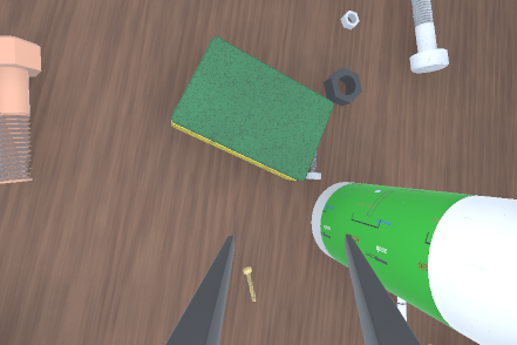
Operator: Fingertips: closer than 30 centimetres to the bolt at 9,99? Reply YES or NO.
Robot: YES
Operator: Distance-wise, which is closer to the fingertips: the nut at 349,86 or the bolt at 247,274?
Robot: bolt
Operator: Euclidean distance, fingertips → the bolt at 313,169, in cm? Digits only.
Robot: 11.7
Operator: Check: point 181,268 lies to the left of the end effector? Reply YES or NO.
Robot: YES
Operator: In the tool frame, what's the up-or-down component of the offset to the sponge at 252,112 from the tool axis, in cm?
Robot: up 1.7
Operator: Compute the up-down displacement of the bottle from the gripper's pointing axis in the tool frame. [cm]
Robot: down 0.4
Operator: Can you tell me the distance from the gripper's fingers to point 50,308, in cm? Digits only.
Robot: 15.9
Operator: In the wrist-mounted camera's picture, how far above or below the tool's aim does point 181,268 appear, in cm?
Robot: down 7.9
